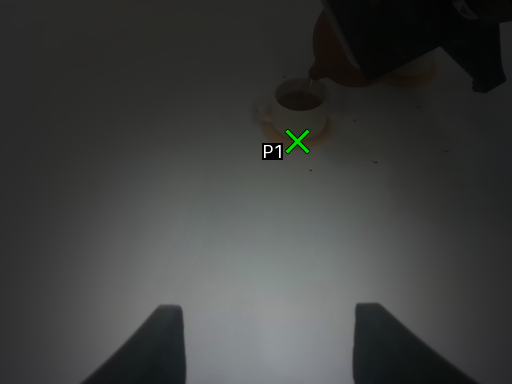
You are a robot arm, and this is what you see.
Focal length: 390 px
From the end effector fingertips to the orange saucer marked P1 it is 10.3 in.
